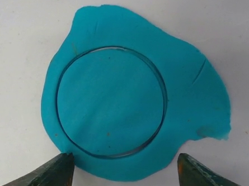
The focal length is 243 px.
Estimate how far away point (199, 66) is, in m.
0.141
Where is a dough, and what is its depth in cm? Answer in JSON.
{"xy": [194, 91], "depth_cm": 14.3}
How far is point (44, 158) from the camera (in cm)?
15.7
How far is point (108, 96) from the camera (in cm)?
14.4
